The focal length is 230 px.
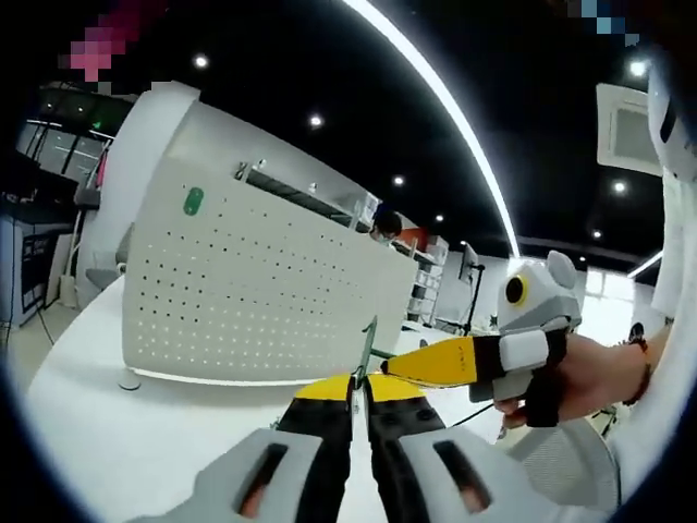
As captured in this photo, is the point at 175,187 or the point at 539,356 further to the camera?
the point at 175,187

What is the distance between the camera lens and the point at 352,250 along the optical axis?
526mm

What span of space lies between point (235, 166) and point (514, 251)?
5.613 metres

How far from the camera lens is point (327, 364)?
525 millimetres

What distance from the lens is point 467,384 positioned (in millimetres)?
105

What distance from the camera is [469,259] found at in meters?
2.103

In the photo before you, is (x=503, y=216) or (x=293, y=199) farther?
(x=503, y=216)

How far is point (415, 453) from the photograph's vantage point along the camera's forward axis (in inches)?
1.69

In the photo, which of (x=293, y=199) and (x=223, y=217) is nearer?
(x=223, y=217)

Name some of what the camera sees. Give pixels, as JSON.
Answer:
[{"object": "green hook", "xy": [367, 351]}, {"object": "white table", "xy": [131, 437]}]

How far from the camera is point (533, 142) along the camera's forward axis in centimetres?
176.8

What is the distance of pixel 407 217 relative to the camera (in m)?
5.143

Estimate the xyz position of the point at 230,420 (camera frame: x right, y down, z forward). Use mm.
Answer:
(-195, 241, 264)

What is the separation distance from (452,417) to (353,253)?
1.560ft

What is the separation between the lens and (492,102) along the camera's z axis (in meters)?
1.561

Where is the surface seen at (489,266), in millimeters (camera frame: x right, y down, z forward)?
(3422, -11, 5119)

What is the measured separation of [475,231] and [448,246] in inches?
31.28

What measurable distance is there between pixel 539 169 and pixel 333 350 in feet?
11.020
